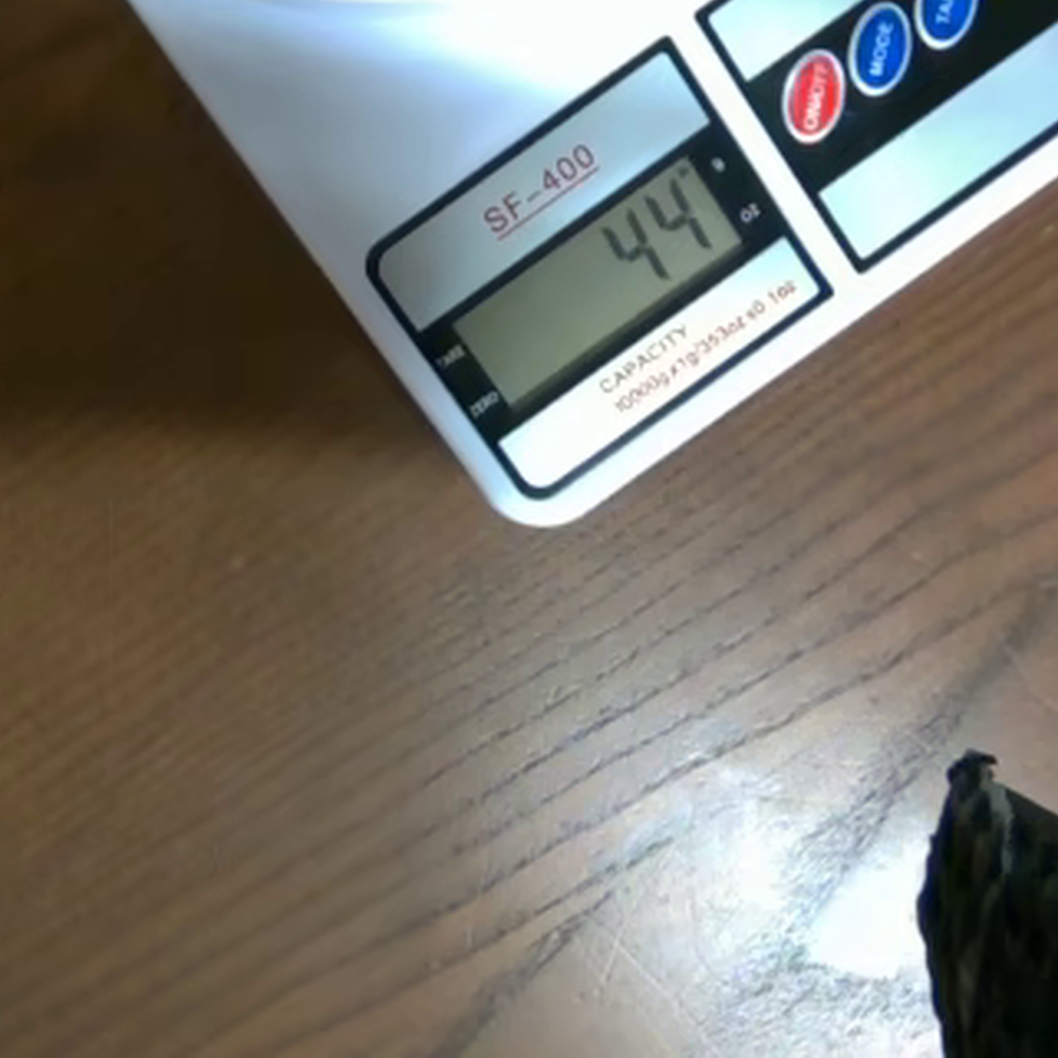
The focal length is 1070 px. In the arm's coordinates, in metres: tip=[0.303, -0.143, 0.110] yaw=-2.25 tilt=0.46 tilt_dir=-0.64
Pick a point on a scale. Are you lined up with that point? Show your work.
Scale: pixel (360, 74)
Where the gripper would land: (440, 635)
Error right in the picture ≈ -0.015 m
Error up in the picture ≈ 0.103 m
Picture right, in the arm's axes = (cos(yaw), sin(yaw)) = (cos(-2.25), sin(-2.25)) = (-0.628, -0.778)
Picture up, in the arm's axes = (-sin(yaw), cos(yaw)) = (0.778, -0.628)
Move = error right * picture right + error up * picture up = -0.015 * (-0.628, -0.778) + 0.103 * (0.778, -0.628) = (0.090, -0.053) m
Goal = tip + move = (0.303, -0.143) + (0.090, -0.053) = (0.393, -0.196) m
Distance to move = sqrt(0.090^2 + (-0.053)^2) = 0.104 m
Lined up (within 0.02 m)? 0.104 >= 0.02, so no
